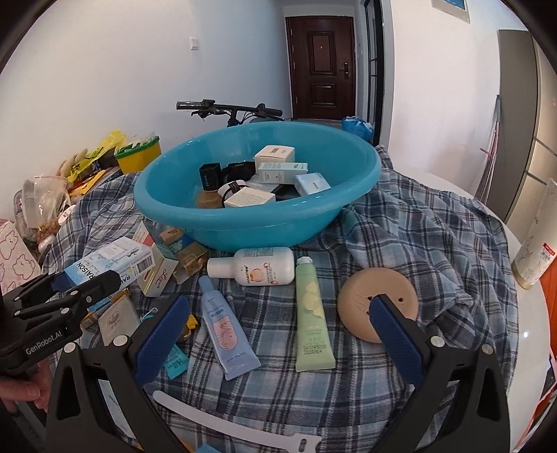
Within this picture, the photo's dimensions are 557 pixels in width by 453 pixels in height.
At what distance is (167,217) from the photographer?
0.169 meters

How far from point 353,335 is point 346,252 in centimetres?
9.6

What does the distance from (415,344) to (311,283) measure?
0.470ft

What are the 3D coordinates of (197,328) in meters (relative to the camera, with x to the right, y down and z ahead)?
(-0.079, 0.095, 0.188)

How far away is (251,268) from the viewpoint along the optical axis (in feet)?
0.668

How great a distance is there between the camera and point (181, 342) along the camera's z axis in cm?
17.7

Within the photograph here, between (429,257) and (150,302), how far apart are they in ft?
1.134

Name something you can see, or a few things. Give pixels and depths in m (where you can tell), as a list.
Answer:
- green tube [312,310]: 0.183 m
- white strap [237,427]
- light blue tube [226,328]: 0.177 m
- dark bottle [209,178]: 0.329 m
- round tan disc [363,288]: 0.188 m
- white bottle [258,267]: 0.203 m

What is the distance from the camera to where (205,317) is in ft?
0.610

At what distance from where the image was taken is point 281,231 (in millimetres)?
209

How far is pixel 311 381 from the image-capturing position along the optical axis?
146 millimetres

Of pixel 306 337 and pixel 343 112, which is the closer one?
pixel 306 337

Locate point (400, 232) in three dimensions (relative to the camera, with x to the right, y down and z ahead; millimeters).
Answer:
(171, 0, 262)

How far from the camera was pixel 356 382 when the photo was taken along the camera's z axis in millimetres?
132

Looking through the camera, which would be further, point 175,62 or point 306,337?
point 175,62

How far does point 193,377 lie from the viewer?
14.6 centimetres

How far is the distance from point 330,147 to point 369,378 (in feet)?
1.103

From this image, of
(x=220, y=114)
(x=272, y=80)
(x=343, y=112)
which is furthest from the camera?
(x=343, y=112)
